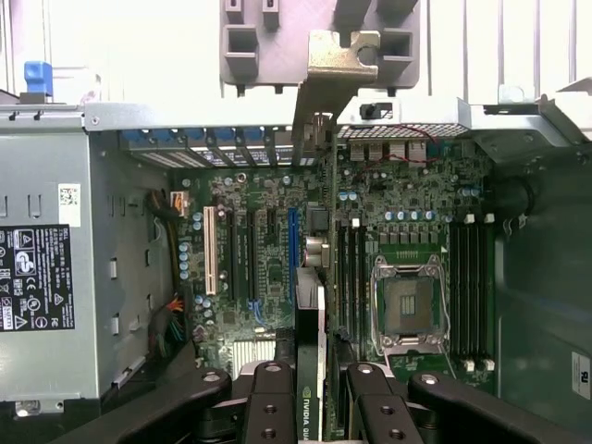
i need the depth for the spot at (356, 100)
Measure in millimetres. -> Somewhere near 218 millimetres.
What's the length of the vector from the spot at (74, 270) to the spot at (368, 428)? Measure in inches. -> 8.2 inches
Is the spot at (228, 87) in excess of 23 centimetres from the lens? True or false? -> true
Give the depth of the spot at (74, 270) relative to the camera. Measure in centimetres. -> Estimated at 22.0 centimetres.
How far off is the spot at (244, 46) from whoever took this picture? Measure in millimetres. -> Roughly 359 millimetres.
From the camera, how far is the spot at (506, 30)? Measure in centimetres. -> 38.9 centimetres, roughly.
